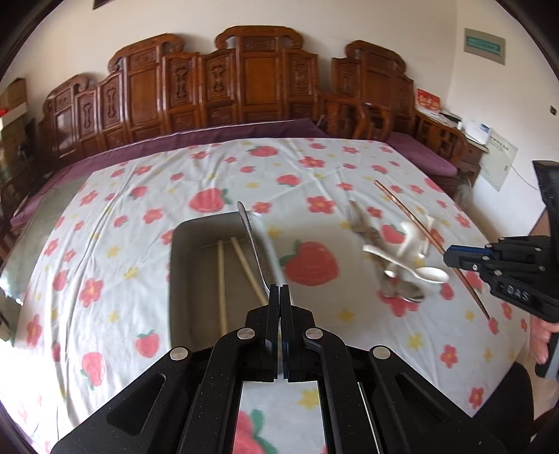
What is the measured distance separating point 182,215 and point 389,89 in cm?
157.8

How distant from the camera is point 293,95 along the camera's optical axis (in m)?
1.078

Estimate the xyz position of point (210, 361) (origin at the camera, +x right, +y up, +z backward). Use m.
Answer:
(-0.023, -0.042, -0.061)

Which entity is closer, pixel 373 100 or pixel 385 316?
pixel 385 316

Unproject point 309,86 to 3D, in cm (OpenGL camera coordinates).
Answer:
(18.0, 91.8, -105.7)

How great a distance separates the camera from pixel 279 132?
98.5cm

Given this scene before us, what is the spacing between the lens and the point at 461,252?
0.492ft

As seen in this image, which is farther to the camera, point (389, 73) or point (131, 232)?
point (389, 73)

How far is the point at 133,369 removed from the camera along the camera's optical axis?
173mm

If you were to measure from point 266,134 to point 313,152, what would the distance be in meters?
0.488

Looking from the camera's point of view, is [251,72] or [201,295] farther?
[251,72]

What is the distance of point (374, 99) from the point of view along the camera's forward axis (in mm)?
1145

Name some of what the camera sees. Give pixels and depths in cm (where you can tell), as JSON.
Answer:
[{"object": "metal knife", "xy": [250, 238], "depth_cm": 30.2}, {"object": "strawberry-and-flower tablecloth", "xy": [314, 164], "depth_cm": 51.5}, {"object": "brown chopstick", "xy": [428, 234]}, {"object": "purple cushion", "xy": [419, 154], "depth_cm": 93.0}, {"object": "grey tray", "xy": [174, 279], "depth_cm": 21.8}]

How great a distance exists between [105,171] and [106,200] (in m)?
0.221

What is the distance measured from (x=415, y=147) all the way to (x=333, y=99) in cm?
57.9

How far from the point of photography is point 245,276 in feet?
0.913

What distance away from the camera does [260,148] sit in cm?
57.0

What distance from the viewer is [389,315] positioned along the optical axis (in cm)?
24.2
